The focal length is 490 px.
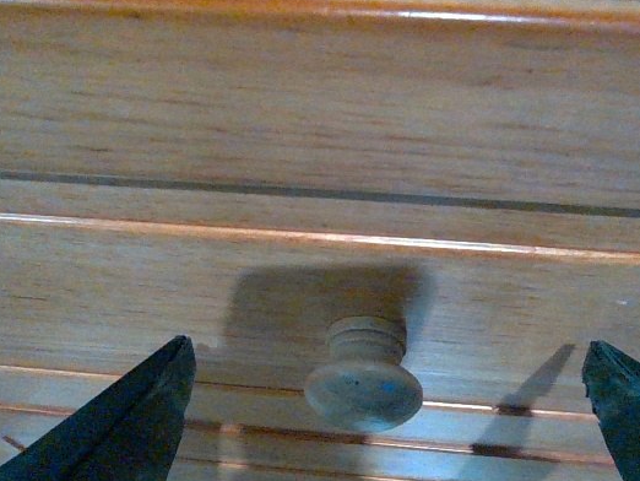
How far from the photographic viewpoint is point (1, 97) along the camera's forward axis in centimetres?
7.2

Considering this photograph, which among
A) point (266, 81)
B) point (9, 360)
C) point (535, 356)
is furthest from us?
point (9, 360)

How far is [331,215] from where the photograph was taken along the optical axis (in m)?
0.08

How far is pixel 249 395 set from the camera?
0.14 metres

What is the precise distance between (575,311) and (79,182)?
9.5 centimetres

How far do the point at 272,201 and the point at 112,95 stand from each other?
2.8 cm

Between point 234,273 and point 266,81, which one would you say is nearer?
point 266,81

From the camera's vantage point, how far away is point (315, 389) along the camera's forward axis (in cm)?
9.7

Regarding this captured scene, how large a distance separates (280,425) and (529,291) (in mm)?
101

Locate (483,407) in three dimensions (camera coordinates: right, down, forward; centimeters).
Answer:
(4.5, 4.6, 13.2)

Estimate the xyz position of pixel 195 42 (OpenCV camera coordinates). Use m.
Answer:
(-0.015, -0.025, 0.062)

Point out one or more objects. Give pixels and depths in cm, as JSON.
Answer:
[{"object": "round knob", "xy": [363, 384], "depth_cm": 9.3}]

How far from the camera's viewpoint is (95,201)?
8.7cm

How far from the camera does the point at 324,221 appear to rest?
3.30 inches

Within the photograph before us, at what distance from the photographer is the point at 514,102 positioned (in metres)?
0.06

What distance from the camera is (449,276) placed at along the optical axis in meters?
0.09
